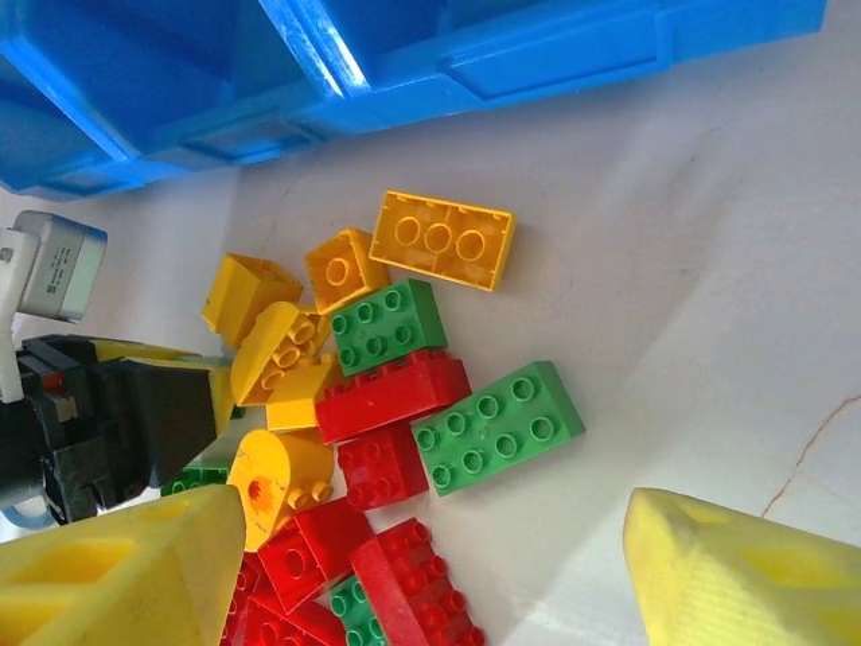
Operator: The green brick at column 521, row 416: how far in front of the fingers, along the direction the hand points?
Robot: 9.6 cm
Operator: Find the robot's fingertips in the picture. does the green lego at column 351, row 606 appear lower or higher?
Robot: lower
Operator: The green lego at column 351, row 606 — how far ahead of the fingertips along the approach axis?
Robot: 8.5 cm
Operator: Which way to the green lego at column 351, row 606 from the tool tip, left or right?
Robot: left
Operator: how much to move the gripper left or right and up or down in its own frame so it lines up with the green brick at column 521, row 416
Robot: right 3.3 cm / down 5.1 cm
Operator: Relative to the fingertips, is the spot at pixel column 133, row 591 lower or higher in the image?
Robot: lower
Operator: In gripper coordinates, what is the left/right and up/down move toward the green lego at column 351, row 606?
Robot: left 3.7 cm / down 14.9 cm
